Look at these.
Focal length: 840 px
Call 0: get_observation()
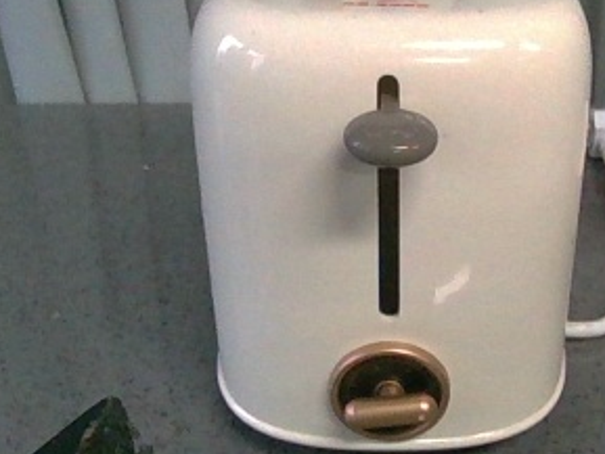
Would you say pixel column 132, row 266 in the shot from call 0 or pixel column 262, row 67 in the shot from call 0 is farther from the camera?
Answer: It would be pixel column 132, row 266 in the shot from call 0.
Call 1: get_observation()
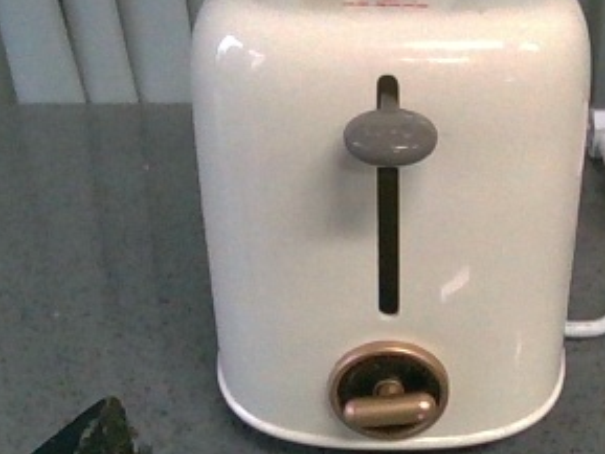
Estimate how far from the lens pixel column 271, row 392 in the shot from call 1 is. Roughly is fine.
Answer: 0.28 m from the camera.
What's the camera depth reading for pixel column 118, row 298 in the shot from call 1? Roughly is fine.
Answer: It's about 0.41 m away.
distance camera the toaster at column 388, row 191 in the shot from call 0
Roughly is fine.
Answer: 0.23 m.
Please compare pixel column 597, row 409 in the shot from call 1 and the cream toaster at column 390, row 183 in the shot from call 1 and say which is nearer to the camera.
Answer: The closer one is the cream toaster at column 390, row 183 in the shot from call 1.
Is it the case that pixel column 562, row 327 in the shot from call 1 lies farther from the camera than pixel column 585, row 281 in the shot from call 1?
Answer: no
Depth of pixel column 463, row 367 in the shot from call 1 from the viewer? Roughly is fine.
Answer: Roughly 0.26 m from the viewpoint.
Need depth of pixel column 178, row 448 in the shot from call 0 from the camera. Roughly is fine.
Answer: That's 0.31 m.
